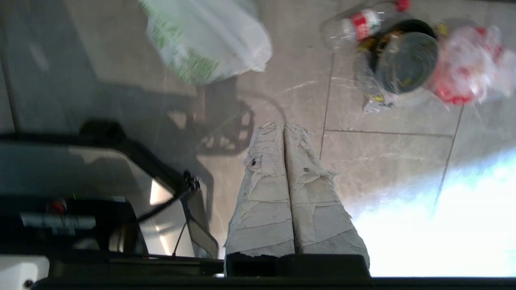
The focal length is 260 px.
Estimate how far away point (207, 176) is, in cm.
73.7
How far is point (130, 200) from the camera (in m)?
0.514
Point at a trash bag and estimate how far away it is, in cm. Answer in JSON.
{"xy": [208, 35], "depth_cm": 46.3}
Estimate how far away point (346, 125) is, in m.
0.725
